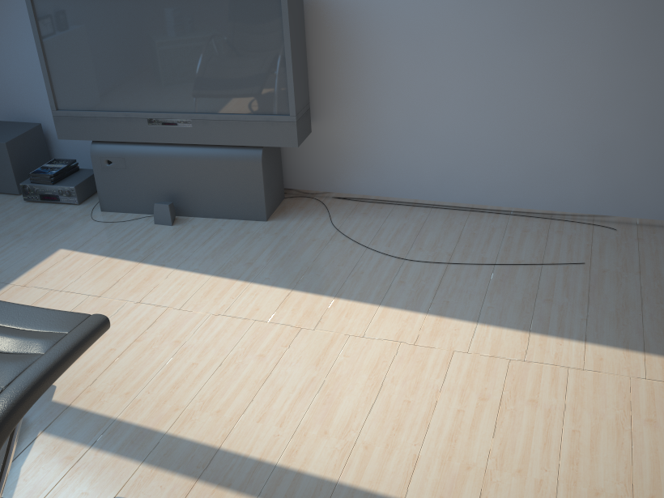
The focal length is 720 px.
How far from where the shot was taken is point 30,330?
2331 millimetres

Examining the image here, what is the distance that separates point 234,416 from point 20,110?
373cm

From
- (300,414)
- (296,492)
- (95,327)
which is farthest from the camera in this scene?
(300,414)

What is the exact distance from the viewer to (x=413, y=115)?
178 inches

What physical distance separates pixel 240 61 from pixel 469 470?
2.77 meters

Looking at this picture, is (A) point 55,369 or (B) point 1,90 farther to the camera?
(B) point 1,90

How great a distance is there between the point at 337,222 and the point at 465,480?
91.7 inches

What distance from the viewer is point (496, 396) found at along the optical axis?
2.97 metres

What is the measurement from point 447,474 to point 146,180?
3.02 m

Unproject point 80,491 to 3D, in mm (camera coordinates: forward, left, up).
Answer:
(2597, 920, -889)

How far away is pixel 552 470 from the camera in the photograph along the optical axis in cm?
259

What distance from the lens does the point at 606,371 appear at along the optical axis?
3.09 meters

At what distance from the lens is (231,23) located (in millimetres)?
4205

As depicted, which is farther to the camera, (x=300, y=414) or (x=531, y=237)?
(x=531, y=237)

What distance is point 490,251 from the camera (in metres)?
4.15

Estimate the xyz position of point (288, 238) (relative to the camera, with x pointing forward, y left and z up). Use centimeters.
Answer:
(443, 27, 6)

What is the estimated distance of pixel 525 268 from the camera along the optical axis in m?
3.94

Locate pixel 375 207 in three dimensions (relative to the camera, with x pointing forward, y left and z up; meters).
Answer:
(4.79, -0.29, 0.27)

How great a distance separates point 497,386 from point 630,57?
2.11m

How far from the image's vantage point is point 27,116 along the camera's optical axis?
555 cm

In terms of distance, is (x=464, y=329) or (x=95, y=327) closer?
(x=95, y=327)

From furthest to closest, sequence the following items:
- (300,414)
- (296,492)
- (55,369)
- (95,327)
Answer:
1. (300,414)
2. (296,492)
3. (95,327)
4. (55,369)

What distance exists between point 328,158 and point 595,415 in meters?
2.62
